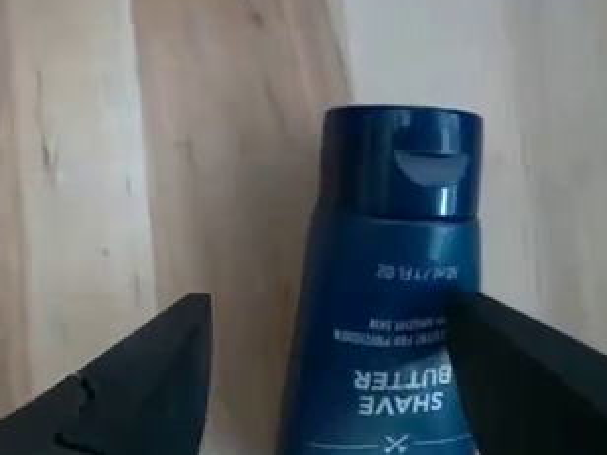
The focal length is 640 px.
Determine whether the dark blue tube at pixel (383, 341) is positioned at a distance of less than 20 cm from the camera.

yes

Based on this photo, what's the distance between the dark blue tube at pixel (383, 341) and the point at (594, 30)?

About 7.8 cm.

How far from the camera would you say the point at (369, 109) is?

10.8 cm, roughly.

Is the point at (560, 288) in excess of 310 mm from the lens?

no

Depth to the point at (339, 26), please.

12.8 cm or so.

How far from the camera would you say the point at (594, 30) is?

About 13.0 cm from the camera.

